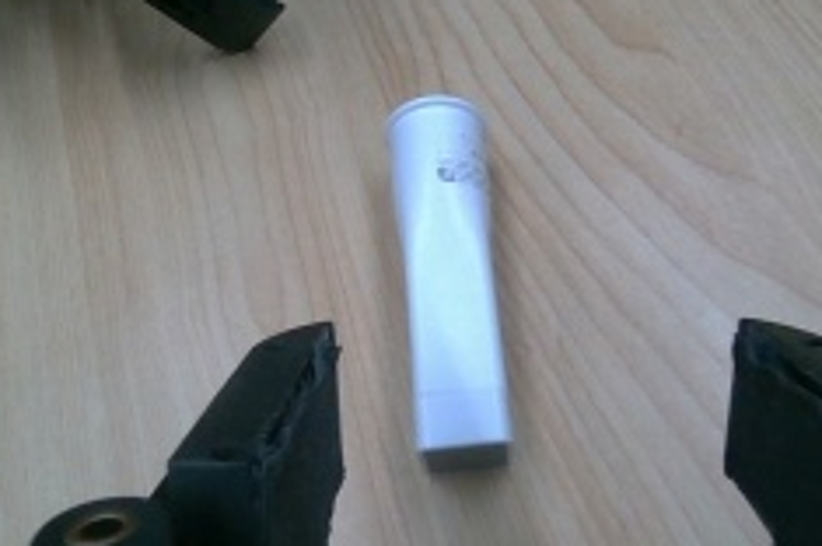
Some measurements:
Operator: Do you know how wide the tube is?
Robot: about 1.9cm
